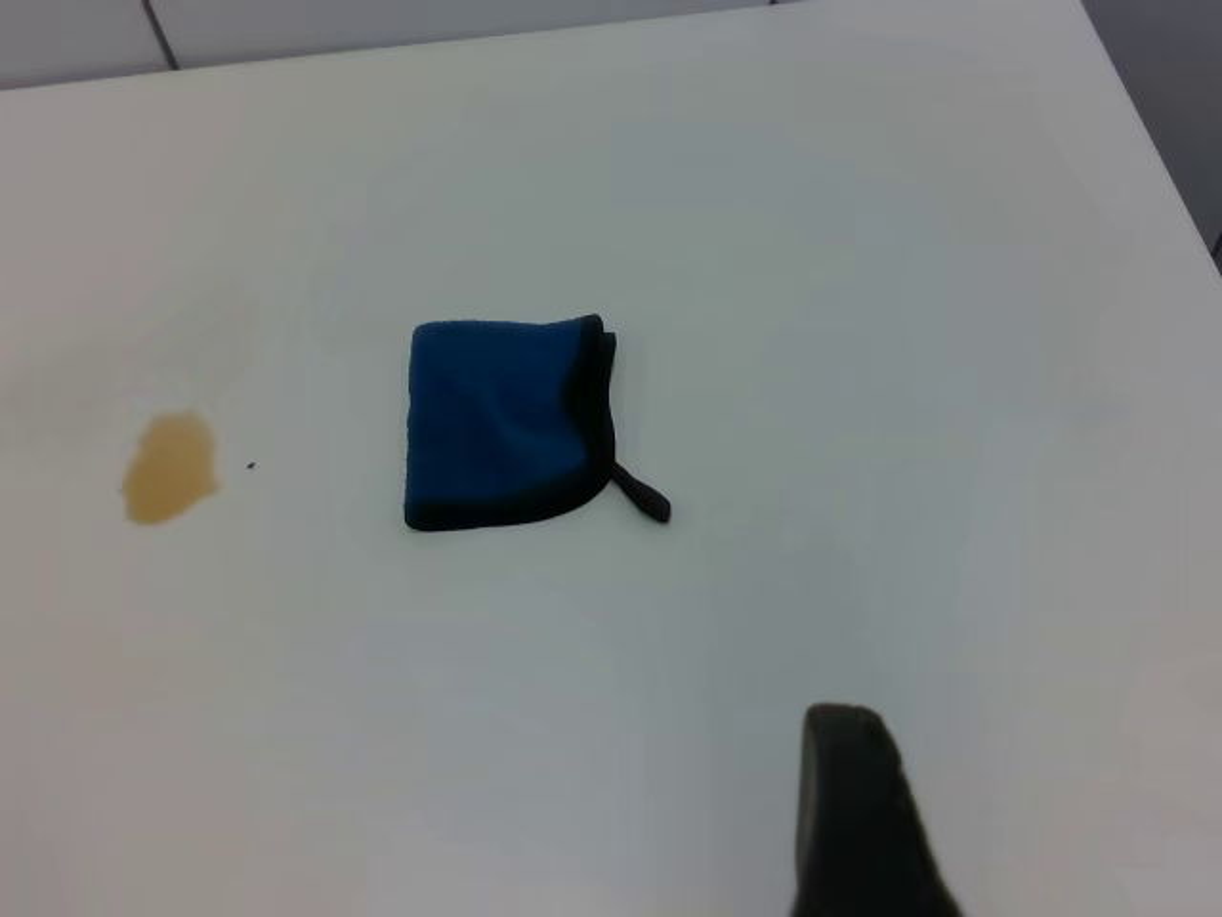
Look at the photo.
Measured across, the tea stain comes to 46 millimeters.
The estimated depth of the blue rag from the camera is 597 millimeters.
